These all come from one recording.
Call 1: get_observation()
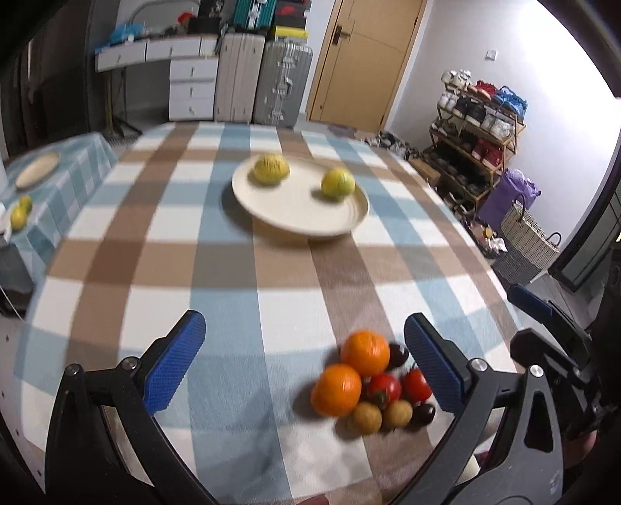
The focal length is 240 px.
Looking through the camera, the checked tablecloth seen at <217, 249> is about 26 centimetres away.
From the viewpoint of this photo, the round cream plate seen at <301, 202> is 35 centimetres away.
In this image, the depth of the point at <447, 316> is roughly 26 centimetres.
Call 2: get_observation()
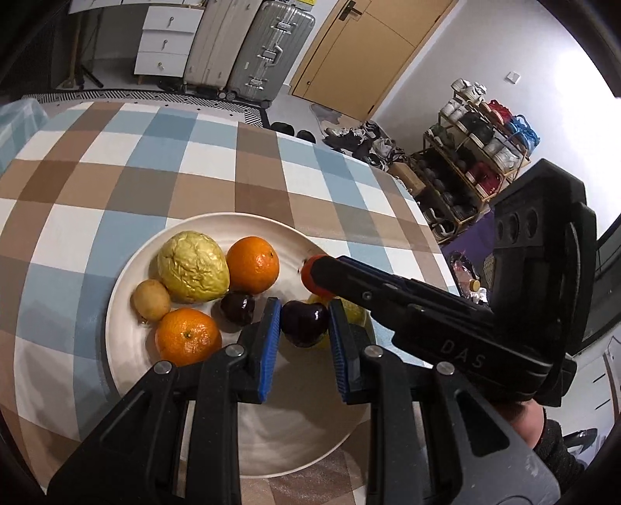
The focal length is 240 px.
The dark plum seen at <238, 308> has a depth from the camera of 15 centimetres.
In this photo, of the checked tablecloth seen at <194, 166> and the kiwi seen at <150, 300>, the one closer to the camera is the kiwi.
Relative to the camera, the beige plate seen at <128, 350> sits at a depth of 11 centimetres.
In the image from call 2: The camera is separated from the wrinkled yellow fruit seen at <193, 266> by 13 centimetres.
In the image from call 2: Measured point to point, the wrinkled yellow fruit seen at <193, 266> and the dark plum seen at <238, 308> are 4 centimetres apart.
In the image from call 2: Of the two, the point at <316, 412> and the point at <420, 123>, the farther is the point at <420, 123>.
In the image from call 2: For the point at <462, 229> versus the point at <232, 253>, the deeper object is the point at <462, 229>.
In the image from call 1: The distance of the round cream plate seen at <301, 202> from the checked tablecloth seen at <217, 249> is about 15 centimetres.
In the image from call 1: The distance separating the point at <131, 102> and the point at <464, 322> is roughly 257 centimetres.
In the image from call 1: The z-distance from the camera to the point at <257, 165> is 35 centimetres.
